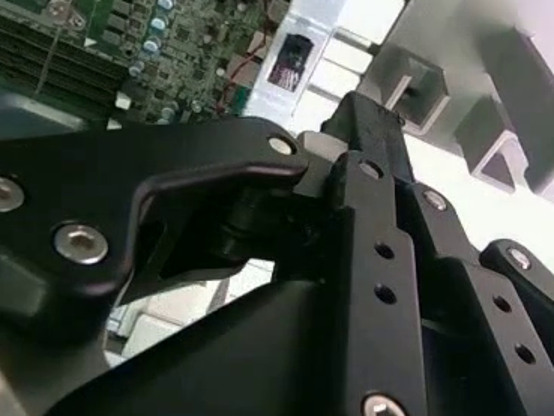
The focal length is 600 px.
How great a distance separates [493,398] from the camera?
7.8cm

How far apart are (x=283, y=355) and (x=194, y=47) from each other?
1.000 ft

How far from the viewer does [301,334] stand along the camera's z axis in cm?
8.1

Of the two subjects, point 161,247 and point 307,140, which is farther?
point 307,140

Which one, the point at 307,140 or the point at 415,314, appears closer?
the point at 415,314

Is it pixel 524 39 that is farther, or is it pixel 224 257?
pixel 524 39

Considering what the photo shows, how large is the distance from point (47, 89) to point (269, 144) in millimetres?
311

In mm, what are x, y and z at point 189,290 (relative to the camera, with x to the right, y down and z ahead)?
(-38, 36, 267)

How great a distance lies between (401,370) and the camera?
0.07 metres

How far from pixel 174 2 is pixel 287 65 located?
0.17m

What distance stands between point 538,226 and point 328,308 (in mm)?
392

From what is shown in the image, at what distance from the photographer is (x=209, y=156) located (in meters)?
0.10

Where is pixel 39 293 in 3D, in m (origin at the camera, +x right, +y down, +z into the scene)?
(-0.026, 0.009, 0.068)

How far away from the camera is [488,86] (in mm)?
362

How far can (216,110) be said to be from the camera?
14.91 inches

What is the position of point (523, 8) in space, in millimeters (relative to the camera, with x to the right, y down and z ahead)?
(144, -117, 329)

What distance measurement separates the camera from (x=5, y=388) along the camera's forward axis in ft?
0.22

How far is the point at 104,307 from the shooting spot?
0.07 metres

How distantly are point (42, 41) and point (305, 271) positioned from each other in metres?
0.31

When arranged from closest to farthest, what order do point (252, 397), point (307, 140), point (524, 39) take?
point (252, 397) < point (307, 140) < point (524, 39)

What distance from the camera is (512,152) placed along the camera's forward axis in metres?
0.39

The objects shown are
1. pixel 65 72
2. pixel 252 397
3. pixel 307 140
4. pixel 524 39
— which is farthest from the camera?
pixel 65 72

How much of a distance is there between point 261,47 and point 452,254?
236 mm
